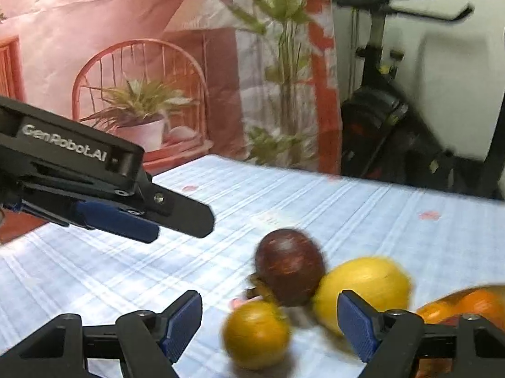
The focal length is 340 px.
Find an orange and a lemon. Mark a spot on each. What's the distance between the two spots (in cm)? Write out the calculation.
Orange: at (255, 334), depth ≈ 19.3 cm
Lemon: at (375, 278), depth ≈ 19.8 cm
Gap in the image plane ≈ 7.9 cm
Depth gap = 19.8 - 19.3 = 0.5 cm
Total distance = √(gap in the image plane² + depth gap²) = √(7.9² + 0.5²) = 7.9 cm
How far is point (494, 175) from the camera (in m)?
0.867
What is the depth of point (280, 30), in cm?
103.5
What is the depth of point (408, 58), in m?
1.317
